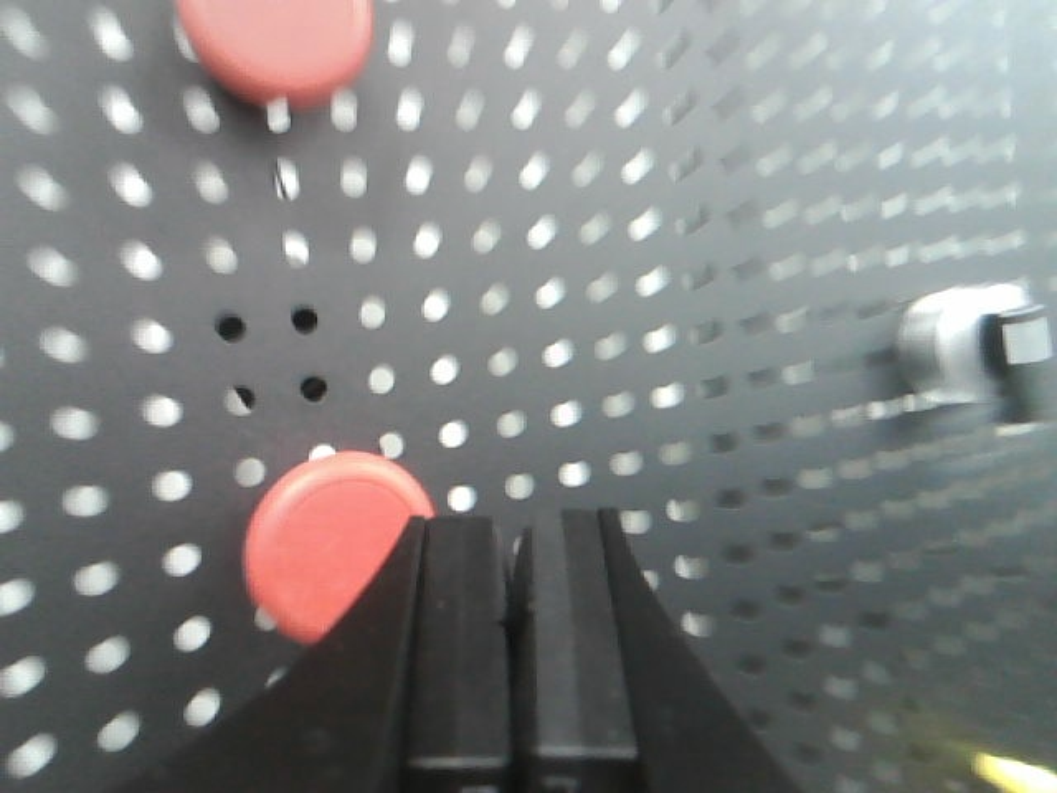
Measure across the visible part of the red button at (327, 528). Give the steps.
True span ≈ 3.8 cm
Edge pixels: (259, 604), (388, 462)
Apparent span = √((388 - 259)² + (604 - 462)²) = 192 px
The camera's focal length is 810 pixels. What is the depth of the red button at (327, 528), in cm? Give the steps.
Depth = focal length × true span / apparent span = 810 × 3.8 / 192 = 16.0 cm
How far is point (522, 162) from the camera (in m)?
0.21
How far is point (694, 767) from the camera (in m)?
0.07
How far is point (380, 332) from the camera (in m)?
0.20
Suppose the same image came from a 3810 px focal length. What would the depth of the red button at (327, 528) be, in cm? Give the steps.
Depth = focal length × true span / apparent span = 3810 × 3.8 / 192 = 75.4 cm
